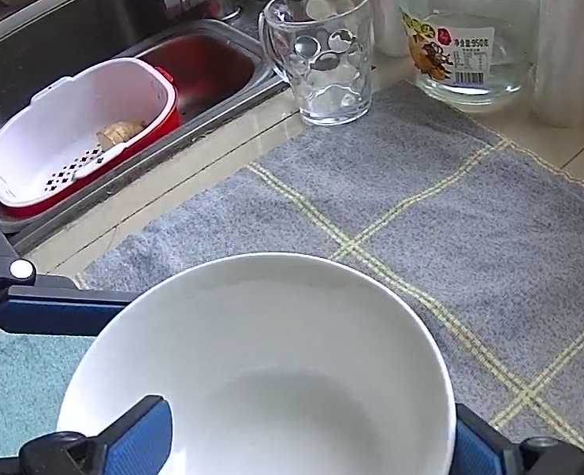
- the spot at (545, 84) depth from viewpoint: 41.2 centimetres
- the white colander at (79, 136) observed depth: 63.3 centimetres
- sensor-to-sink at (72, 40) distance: 93.3 centimetres
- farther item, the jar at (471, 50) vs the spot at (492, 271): the jar at (471, 50)
